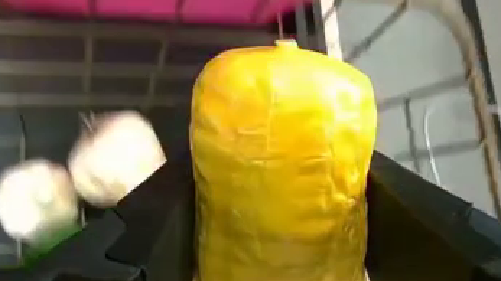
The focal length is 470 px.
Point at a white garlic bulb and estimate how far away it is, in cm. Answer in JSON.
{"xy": [117, 153], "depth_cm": 20.9}
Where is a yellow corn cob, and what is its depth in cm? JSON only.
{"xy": [283, 103], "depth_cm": 8.4}
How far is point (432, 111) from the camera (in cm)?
112.4
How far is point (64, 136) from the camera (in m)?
0.24
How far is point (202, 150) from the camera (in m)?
0.09
